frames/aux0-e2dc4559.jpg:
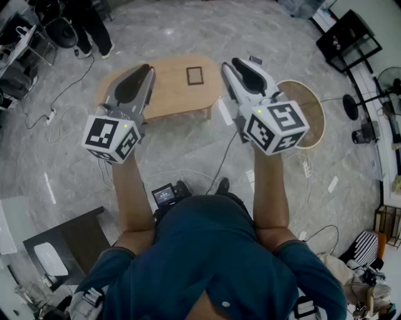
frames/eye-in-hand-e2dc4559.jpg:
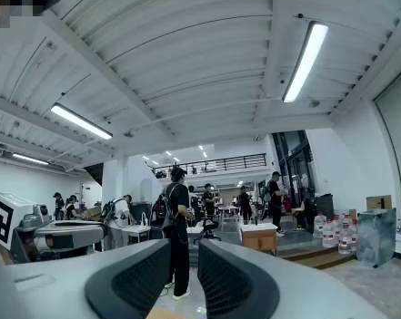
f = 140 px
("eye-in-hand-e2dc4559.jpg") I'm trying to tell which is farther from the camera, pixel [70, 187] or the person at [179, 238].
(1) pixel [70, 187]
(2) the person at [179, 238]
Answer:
(1)
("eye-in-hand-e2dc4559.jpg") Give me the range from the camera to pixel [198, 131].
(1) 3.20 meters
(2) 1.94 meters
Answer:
(1)
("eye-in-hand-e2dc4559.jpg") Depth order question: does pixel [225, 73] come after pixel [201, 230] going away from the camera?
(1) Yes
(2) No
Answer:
(2)
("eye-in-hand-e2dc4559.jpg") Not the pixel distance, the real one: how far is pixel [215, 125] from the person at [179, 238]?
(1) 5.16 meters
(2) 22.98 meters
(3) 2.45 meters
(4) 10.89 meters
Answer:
(3)
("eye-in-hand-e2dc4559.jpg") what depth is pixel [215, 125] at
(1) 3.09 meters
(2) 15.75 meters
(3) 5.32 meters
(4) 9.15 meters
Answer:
(1)
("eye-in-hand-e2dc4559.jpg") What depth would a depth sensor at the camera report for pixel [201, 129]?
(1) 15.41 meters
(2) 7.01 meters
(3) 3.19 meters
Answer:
(3)
